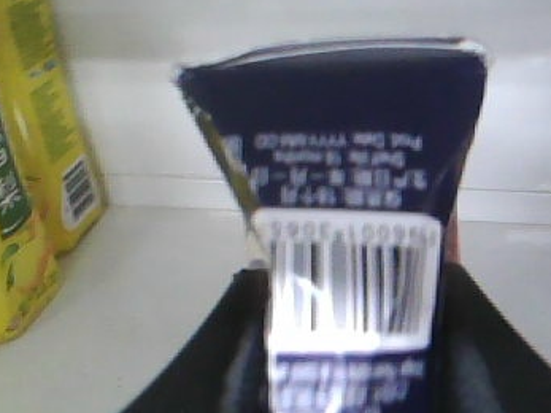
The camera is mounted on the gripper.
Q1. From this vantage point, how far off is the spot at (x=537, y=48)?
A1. 34.8 cm.

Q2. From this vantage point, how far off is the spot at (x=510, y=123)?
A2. 37.1 cm.

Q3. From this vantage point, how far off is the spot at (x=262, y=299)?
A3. 10.3 cm.

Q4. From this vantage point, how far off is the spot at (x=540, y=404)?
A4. 8.1 cm.

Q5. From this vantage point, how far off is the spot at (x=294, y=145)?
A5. 9.3 cm.

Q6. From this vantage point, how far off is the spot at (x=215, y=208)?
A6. 44.2 cm.

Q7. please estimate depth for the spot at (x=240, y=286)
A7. 11.0 cm.

